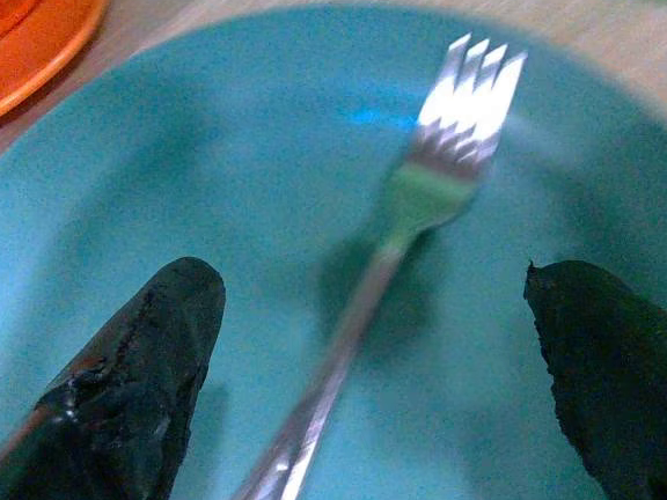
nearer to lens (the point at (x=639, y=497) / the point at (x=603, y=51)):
the point at (x=639, y=497)
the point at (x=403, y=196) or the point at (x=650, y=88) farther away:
the point at (x=650, y=88)
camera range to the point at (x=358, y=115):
146 mm
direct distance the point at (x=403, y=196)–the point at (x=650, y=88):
100 mm
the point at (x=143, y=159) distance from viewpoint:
141 mm
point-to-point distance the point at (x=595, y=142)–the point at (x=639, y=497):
90 mm
